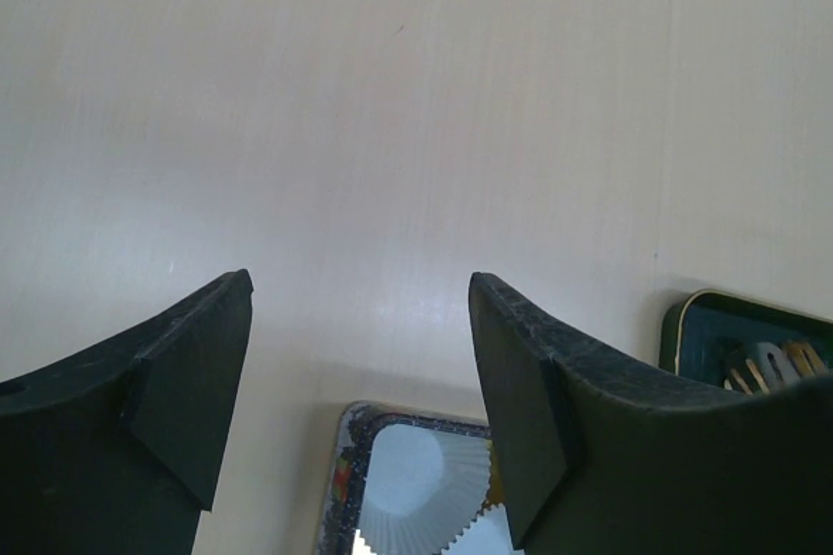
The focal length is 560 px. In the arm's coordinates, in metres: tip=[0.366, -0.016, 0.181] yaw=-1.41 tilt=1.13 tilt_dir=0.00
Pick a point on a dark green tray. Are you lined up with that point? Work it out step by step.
Dark green tray: at (711, 323)
Going straight down, the gripper lands at: (275, 313)
Offset right in the image ~ 0.302 m
Offset up in the image ~ -0.004 m
Image right, in the arm's axes = (cos(yaw), sin(yaw)) = (cos(-1.41), sin(-1.41)) = (0.160, -0.987)
Image up, in the arm's axes = (-sin(yaw), cos(yaw)) = (0.987, 0.160)
Move = offset right * image right + offset up * image up = 0.302 * (0.160, -0.987) + (-0.004) * (0.987, 0.160) = (0.044, -0.299) m
Goal = tip + move = (0.366, -0.016) + (0.044, -0.299) = (0.410, -0.315) m
Distance to move = sqrt(0.044**2 + (-0.299)**2) = 0.302 m
Lined up (within 0.02 m)? 0.302 >= 0.02, so no
